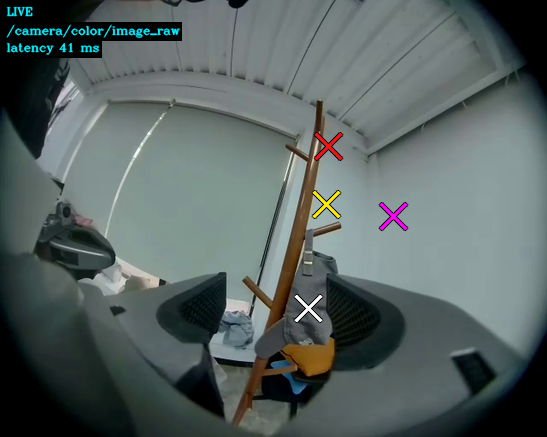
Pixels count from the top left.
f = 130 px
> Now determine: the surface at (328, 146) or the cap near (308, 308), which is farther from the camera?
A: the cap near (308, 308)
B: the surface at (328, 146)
B
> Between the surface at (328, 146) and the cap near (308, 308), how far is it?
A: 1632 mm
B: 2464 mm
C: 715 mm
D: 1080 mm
A
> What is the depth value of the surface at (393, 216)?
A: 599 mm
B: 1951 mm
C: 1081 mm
C
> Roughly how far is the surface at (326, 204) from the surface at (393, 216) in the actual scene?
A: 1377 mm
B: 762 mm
B
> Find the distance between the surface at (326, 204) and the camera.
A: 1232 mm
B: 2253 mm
A
